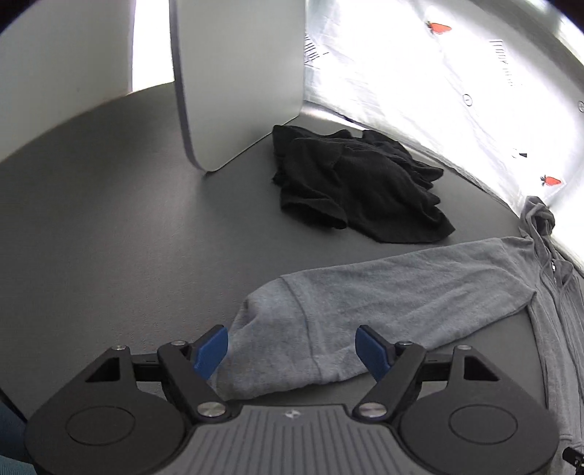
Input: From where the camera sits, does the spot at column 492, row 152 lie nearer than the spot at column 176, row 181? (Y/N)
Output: N
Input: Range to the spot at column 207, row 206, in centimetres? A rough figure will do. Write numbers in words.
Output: Twenty-nine centimetres
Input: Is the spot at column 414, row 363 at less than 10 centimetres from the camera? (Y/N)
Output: Y
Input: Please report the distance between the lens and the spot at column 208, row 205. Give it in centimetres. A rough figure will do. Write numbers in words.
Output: Twenty-nine centimetres
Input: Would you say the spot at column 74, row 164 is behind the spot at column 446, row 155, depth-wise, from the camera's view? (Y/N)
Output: N
